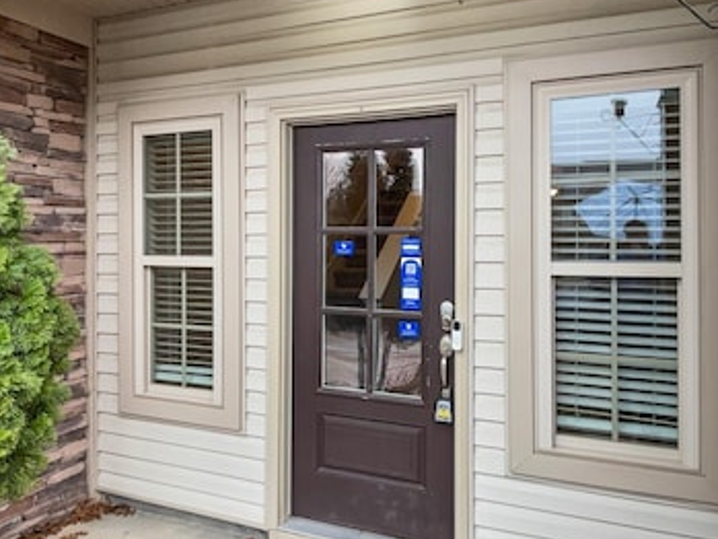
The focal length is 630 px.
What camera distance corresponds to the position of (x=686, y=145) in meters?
2.51

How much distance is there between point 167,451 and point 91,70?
2.26 metres

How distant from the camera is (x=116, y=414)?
3.74m

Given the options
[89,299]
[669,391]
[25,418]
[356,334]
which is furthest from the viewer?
[89,299]

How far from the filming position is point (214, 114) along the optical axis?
139 inches

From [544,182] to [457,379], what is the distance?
951 mm

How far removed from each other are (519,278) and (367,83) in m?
1.19

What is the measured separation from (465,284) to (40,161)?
2433mm

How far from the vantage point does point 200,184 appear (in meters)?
3.62

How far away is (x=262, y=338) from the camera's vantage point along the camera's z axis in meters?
3.33

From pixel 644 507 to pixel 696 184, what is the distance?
4.31ft

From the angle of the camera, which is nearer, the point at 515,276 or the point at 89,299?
the point at 515,276

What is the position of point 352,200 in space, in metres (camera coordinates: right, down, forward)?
(-0.03, -0.33, 3.23)

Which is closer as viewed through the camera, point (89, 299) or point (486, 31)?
point (486, 31)

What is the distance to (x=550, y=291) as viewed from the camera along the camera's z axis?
2729 millimetres

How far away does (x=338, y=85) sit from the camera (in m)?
3.19

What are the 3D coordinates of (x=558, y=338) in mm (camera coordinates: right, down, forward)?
(879, 310, 2744)

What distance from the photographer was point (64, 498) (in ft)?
11.8

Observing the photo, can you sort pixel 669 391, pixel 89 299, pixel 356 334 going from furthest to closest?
pixel 89 299 → pixel 356 334 → pixel 669 391

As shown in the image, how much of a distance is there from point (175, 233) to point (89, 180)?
649 millimetres

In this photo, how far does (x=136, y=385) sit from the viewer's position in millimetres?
3687

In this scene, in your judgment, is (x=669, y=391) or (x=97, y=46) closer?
(x=669, y=391)

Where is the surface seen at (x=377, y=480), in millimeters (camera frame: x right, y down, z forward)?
(94, 1063, 3085)
